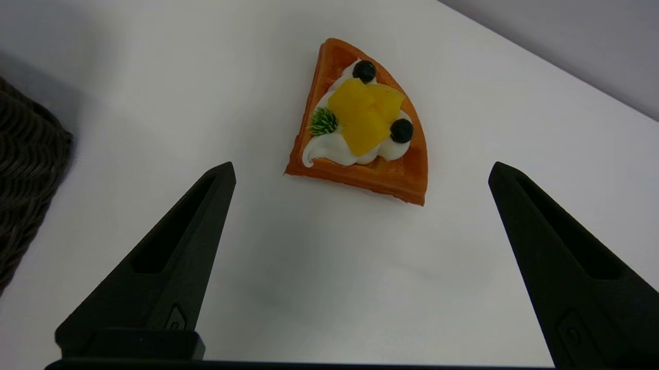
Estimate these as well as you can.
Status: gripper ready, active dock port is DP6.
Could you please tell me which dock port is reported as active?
DP6
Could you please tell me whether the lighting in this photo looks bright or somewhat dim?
Somewhat dim
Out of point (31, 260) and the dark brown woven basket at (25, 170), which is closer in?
dark brown woven basket at (25, 170)
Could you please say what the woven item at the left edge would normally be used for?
Holding or storing things
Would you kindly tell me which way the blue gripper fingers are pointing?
The gripper fingers are black rather than blue, and they point away from the camera, toward the upper part of the photo.
